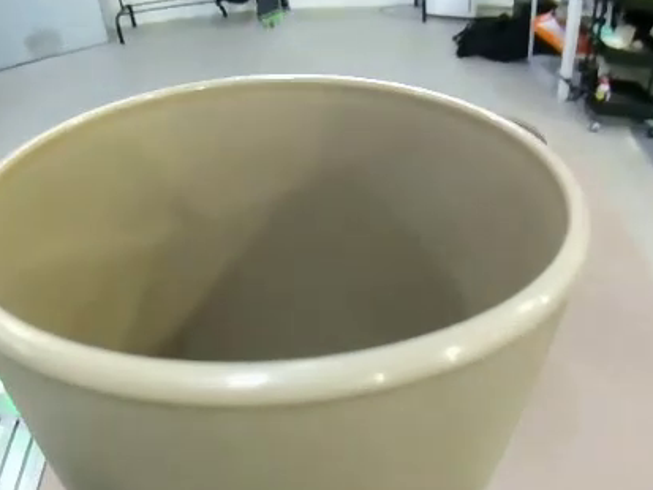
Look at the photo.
Estimate, in the real 3D scene, the distance from pixel (590,65) to pixel (288,392). Roughly is fine. 290 cm or so.
what depth is pixel (288,392) at
Roughly is fine. That's 5 cm.
For this image, determine the depth of pixel (590,65). Roughly is fine. It's about 249 cm away.
